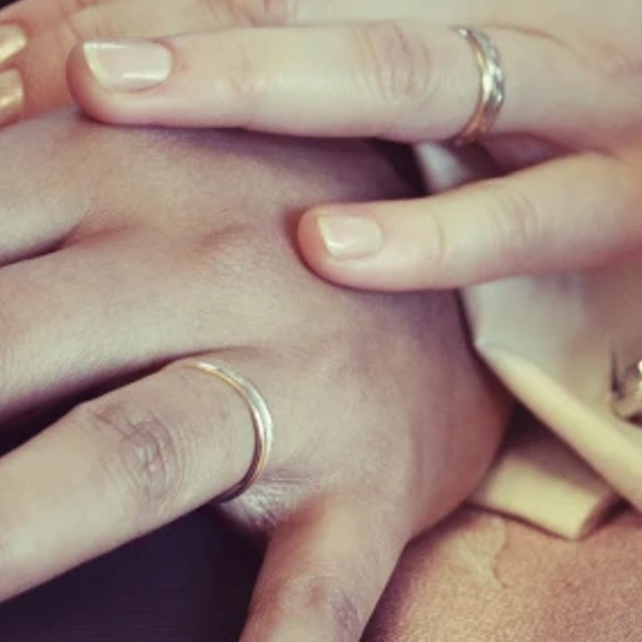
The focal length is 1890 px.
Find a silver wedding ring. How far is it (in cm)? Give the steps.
Position in the image: (253, 410)
Opposite edges: (226, 365), (258, 479)
Apparent size = sqrt((258 - 226)**2 + (479 - 365)**2) = 118 px
Physical size ~ 2.3 cm
Distance = focal length * physical size / apparent size = 1890 * 2.3 / 118 = 36.8 cm
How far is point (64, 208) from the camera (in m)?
0.374
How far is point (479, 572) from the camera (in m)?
0.398
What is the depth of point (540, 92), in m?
0.398
